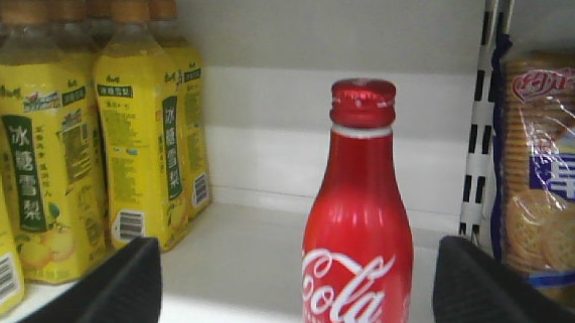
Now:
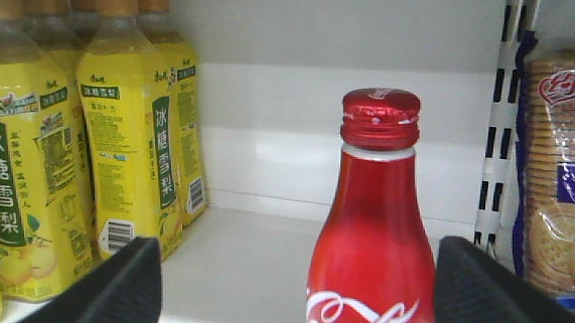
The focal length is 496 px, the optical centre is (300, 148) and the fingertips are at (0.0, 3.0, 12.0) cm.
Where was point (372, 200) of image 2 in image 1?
[355, 171]
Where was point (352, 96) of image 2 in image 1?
[339, 83]
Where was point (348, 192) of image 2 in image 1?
[336, 165]
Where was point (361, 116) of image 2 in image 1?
[346, 99]
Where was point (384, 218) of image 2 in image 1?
[365, 187]
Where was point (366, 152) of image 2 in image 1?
[350, 130]
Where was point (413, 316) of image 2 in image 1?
[390, 269]
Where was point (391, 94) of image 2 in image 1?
[371, 81]
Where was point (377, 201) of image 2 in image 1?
[359, 172]
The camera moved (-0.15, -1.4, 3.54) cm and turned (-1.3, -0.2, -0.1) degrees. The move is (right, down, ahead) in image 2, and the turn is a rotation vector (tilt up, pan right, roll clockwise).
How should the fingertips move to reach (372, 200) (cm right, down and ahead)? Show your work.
Same point in image 1: (355, 171)
Lens distortion: small
Corrected for the turn = (355, 171) rotated by (1.3, 0.2, 0.1) degrees = (357, 160)
Parallax in y = 160 - 200 = -40 px
Pixels from centre = 160 - 148 = 12 px
Depth = (focal length * move down - pixels from centre * move ahead) / parallax = (496 * (-1.4) - 12 * 3.54) / (-40) = (-694.4 - 42.48) / (-40) = -736.88 / (-40) = 18.4 cm
Right of the camera = (x - centre x) * depth / focal length = (372 - 300) * 18.4 / 496 = 2.7 cm
Down from the camera = (y - centre y) * depth / focal length = (200 - 148) * 18.4 / 496 = 1.9 cm
From the fingertips = (right, down, depth) - fingertips = (2.7, 1.9, 18.4) - (0.0, 3.0, 12.0) = (2.7, -1.1, 6.4) cm
If I closed now, would that point be between the fingertips? no
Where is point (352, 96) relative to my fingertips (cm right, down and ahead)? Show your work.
Same point in image 1: (339, 83)
Lens distortion: small
Corrected for the turn = (339, 83) rotated by (1.3, 0.2, 0.1) degrees = (341, 72)
Parallax in y = 72 - 96 = -24 px
Pixels from centre = 72 - 148 = -76 px
Depth = (focal length * move down - pixels from centre * move ahead) / parallax = (496 * (-1.4) - (-76) * 3.54) / (-24) = (-694.4 - (-269.04)) / (-24) = -425.36 / (-24) = 17.7 cm
Right of the camera = (x - centre x) * depth / focal length = (352 - 300) * 17.7 / 496 = 1.9 cm
Down from the camera = (y - centre y) * depth / focal length = (96 - 148) * 17.7 / 496 = -1.9 cm
From the fingertips = (right, down, depth) - fingertips = (1.9, -1.9, 17.7) - (0.0, 3.0, 12.0) = (1.9, -4.9, 5.7) cm
If I closed now, would that point be between the fingertips? no
